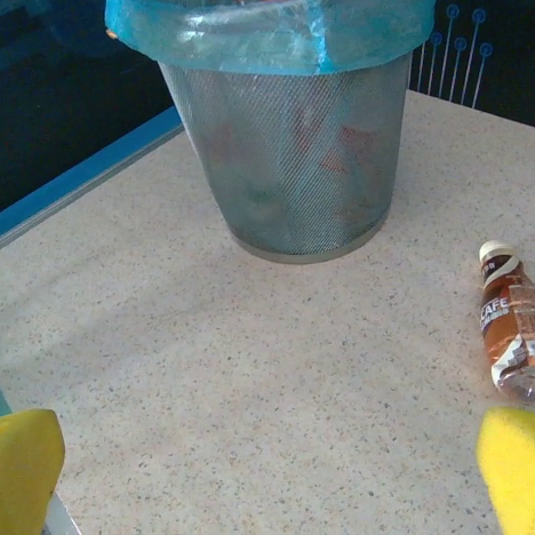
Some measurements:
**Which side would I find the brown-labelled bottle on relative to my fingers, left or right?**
right

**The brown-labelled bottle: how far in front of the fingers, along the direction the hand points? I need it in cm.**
23

